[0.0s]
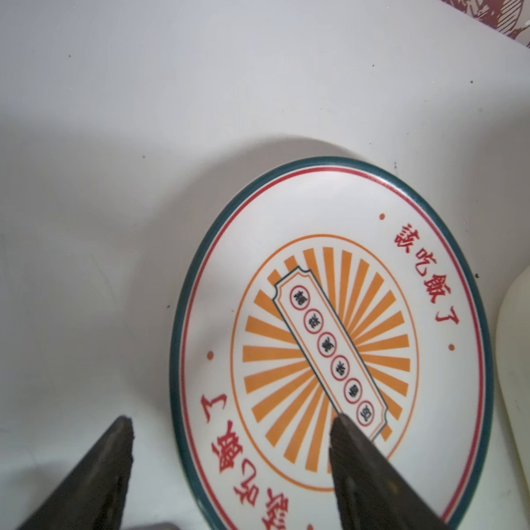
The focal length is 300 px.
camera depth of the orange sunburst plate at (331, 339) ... 148 mm
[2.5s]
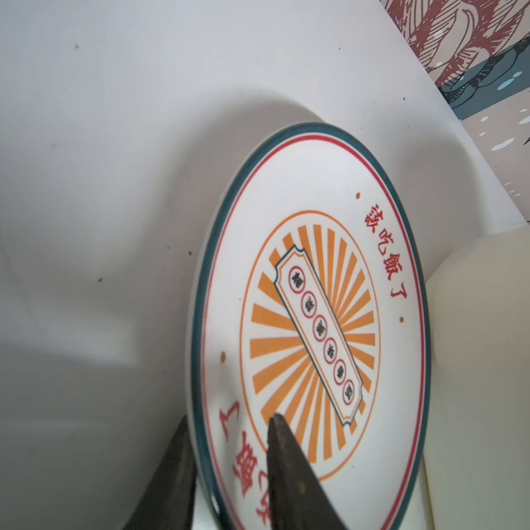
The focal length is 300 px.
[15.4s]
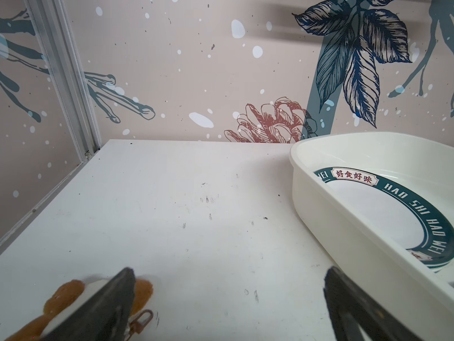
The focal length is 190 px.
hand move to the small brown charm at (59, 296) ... left: 137 mm / down: 71 mm / forward: 36 mm
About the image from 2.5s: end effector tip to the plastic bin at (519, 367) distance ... 160 mm
